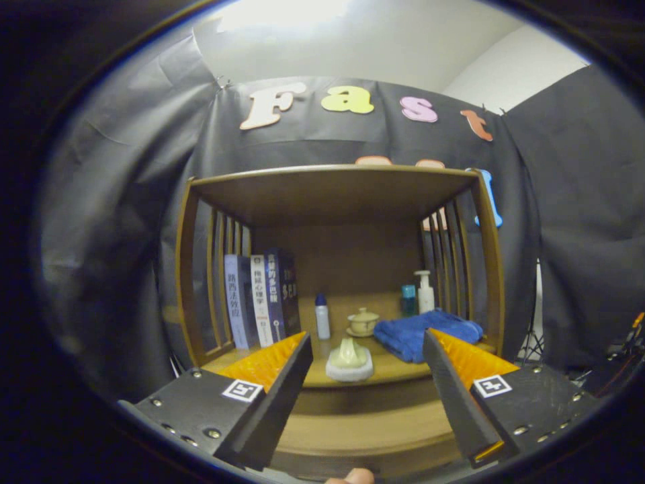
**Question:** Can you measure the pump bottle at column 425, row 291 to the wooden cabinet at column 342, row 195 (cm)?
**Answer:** My estimate is 35.4 cm.

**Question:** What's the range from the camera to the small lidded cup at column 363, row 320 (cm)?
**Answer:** About 48.8 cm.

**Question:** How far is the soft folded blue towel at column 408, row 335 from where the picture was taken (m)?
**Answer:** The camera is 0.331 m from the soft folded blue towel at column 408, row 335.

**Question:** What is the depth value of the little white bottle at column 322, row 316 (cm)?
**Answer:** The depth is 51.8 cm.

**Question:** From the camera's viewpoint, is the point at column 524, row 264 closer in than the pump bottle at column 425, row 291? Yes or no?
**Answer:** No

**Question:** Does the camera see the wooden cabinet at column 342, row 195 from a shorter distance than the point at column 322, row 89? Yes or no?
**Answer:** Yes

